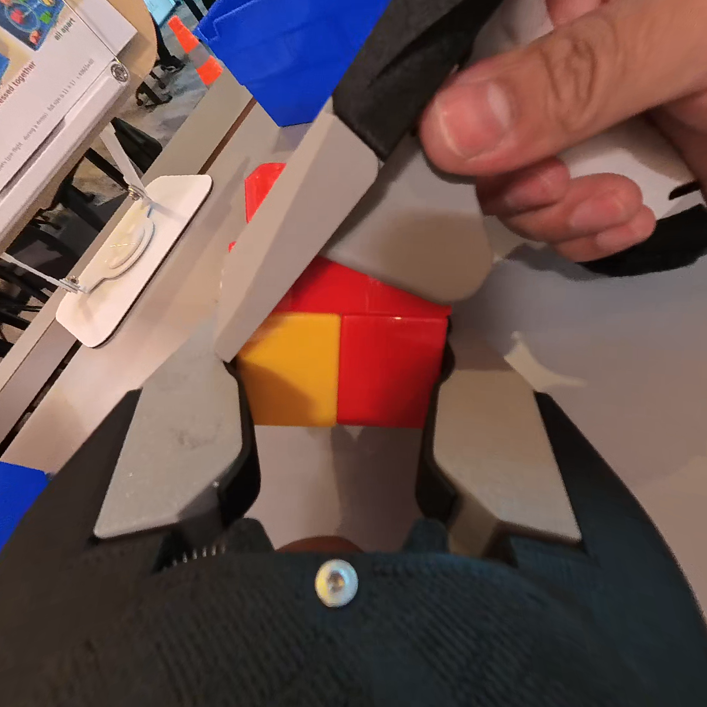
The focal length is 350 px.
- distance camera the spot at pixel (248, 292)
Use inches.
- 3.3 inches
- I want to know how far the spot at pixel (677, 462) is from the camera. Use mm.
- 125 millimeters
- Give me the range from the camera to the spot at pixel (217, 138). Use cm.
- 42.9 centimeters
